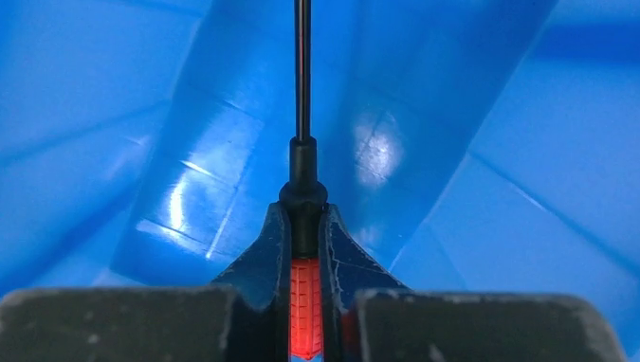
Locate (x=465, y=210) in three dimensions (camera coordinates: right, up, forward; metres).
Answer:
(0.066, -0.014, 0.189)

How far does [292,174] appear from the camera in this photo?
13.1 cm

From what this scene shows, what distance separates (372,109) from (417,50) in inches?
1.23

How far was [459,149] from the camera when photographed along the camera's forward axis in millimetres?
189

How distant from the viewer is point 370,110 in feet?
0.594

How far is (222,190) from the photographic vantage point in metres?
0.192

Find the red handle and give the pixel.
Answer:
(304, 305)

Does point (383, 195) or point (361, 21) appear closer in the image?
point (361, 21)

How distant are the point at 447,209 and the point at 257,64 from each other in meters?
0.109

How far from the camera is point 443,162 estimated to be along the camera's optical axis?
19.1 cm

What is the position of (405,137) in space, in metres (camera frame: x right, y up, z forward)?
(0.039, 0.020, 0.186)

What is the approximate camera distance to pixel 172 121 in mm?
179

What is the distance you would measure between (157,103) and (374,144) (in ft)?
0.312

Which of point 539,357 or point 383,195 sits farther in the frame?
point 383,195

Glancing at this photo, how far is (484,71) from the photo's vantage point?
0.178 m

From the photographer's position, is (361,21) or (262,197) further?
(262,197)

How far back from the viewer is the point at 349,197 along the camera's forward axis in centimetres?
19.5

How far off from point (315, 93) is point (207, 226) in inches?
3.25
